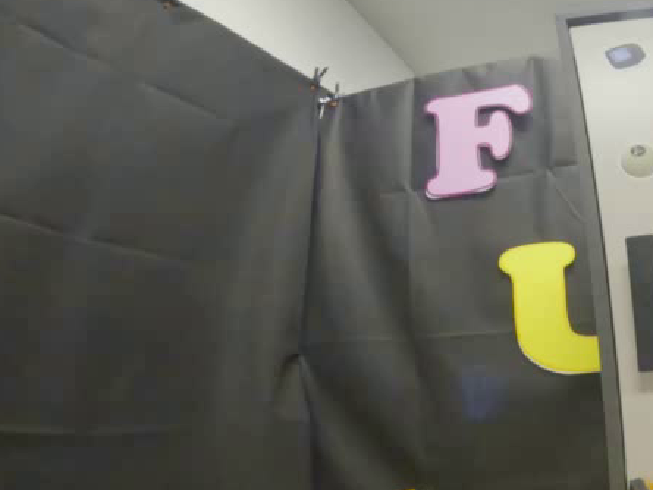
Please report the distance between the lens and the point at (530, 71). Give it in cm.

Approx. 109.2 cm.

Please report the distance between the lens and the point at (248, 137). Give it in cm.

Approx. 124.7 cm.

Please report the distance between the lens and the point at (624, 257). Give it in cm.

Approx. 38.2 cm.

